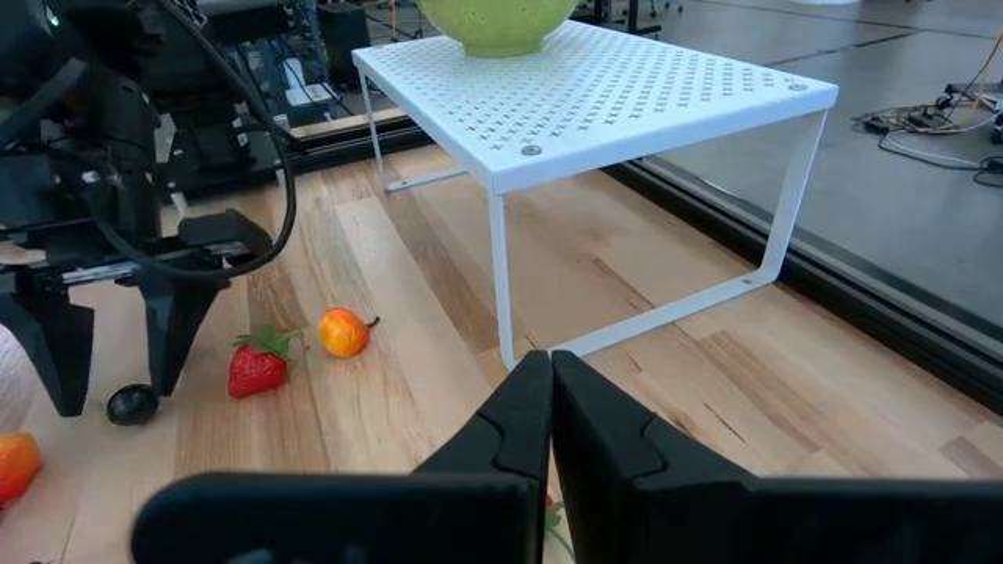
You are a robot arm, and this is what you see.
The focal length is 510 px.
- With respect to the picture, does the white perforated metal stand at [541, 116] head down or up to reach the small round orange fruit at [342, 328]?
- Down
- Someone wants to drag the white perforated metal stand at [541, 116] to the small round orange fruit at [342, 328]. Do they drag it right or left in the picture?
- Left
- is a 3 inches opening between the fingers wide enough for the strawberry at [259, 365]?
- Yes
- Which way, left or right, should the white perforated metal stand at [541, 116] be dragged across the image to reach the strawberry at [259, 365]?
- Left
- with the strawberry at [259, 365] as reference, is the white perforated metal stand at [541, 116] up or down in the image
- Up
